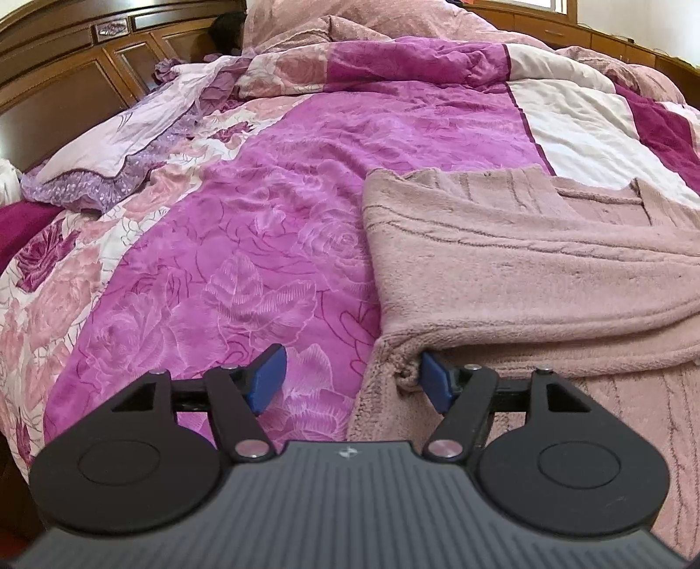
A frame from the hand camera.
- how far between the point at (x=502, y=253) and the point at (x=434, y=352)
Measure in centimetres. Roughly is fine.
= 9
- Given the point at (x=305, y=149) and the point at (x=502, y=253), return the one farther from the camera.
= point at (x=305, y=149)
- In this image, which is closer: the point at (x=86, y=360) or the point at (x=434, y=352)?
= point at (x=434, y=352)
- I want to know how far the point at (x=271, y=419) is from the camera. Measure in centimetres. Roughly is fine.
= 15
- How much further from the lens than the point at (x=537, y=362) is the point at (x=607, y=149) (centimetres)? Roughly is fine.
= 21
